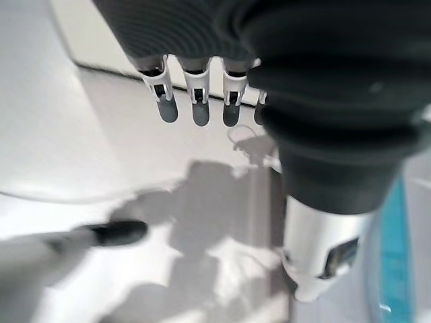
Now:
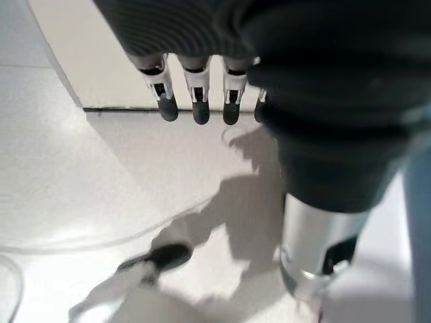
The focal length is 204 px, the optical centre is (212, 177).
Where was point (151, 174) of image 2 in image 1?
[128, 145]
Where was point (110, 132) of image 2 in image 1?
[98, 93]
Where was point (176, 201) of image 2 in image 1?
[146, 178]
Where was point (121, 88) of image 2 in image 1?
[117, 50]
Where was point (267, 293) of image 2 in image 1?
[213, 291]
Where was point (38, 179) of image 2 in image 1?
[12, 121]
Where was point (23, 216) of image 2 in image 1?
out of view
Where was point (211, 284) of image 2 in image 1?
[159, 268]
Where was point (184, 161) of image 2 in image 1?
[165, 141]
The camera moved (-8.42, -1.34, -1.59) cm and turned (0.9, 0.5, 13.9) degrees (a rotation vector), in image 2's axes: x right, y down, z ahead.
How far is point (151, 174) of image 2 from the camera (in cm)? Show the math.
Same point in image 1: (128, 145)
Lens distortion: small
With the camera's turn undone = (128, 145) rotated by (-0.9, -0.5, -13.9) degrees = (121, 169)
Shift in x = 121 - 151 = -30 px
Pixels from centre = 121 - 212 = -91 px
Depth = (focal length * move right - pixels from centre * move ahead) / shift = (204 * (-8.42) - (-91) * (-1.59)) / (-30) = (-1717.68 - 144.69) / (-30) = -1862.37 / (-30) = 62.1 cm
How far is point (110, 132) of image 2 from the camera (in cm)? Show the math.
Same point in image 1: (98, 93)
Lens distortion: small
With the camera's turn undone = (98, 93) rotated by (-0.9, -0.5, -13.9) degrees = (80, 126)
Shift in x = 80 - 110 = -30 px
Pixels from centre = 80 - 212 = -132 px
Depth = (focal length * move right - pixels from centre * move ahead) / shift = (204 * (-8.42) - (-132) * (-1.59)) / (-30) = (-1717.68 - 209.88) / (-30) = -1927.56 / (-30) = 64.3 cm
